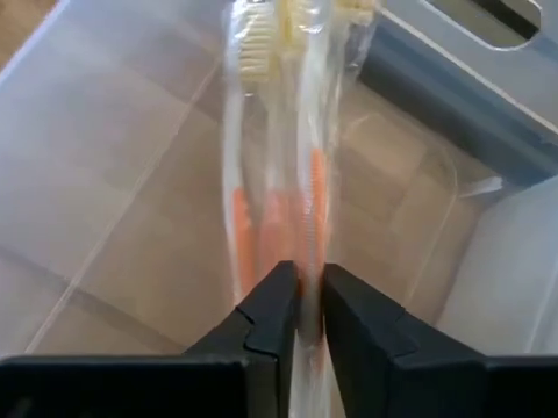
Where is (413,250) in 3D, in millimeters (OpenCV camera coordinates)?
(57, 18, 160)

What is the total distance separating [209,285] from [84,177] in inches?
2.44

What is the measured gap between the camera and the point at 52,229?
134mm

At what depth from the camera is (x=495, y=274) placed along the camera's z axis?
151 mm

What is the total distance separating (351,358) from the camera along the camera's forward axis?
0.078 m

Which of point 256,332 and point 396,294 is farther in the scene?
point 396,294

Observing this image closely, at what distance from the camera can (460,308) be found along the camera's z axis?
0.156 metres

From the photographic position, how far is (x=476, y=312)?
150 mm

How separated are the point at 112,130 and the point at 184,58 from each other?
0.138 feet

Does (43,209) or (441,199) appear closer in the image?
(43,209)

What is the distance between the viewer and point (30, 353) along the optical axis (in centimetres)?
12.7

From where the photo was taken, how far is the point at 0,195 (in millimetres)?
132

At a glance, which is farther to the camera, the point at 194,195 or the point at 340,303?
the point at 194,195

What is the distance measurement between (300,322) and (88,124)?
0.356ft

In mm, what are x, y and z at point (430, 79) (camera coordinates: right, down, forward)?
(67, -57, 166)

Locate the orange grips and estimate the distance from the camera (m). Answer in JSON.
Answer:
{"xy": [308, 266], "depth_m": 0.105}

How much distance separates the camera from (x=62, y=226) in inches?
5.30
